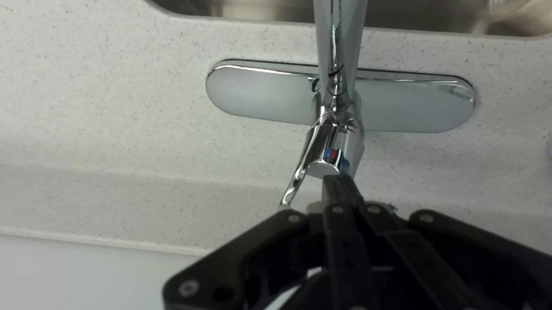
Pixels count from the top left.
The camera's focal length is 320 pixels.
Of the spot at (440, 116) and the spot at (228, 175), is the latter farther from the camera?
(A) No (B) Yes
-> B
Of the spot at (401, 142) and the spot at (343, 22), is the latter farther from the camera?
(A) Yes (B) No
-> B
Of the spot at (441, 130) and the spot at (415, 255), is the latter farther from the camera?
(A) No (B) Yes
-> A
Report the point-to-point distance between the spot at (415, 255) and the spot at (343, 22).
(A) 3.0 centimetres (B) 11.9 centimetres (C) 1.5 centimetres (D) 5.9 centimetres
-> B
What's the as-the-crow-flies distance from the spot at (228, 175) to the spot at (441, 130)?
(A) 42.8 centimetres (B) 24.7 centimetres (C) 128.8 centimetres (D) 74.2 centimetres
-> B
